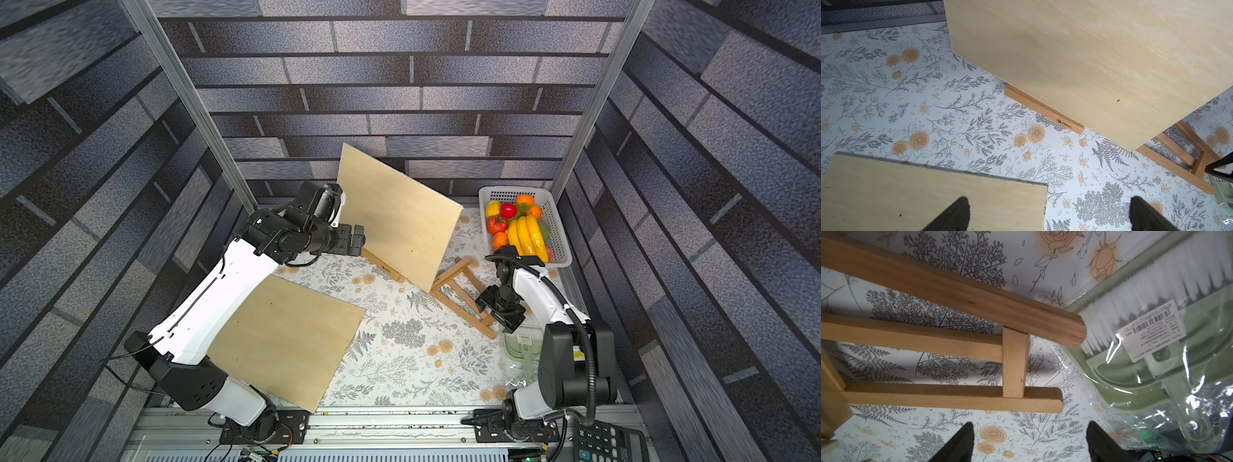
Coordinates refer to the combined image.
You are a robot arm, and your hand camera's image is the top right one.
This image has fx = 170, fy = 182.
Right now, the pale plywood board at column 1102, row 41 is 21.5 centimetres from the gripper tips.
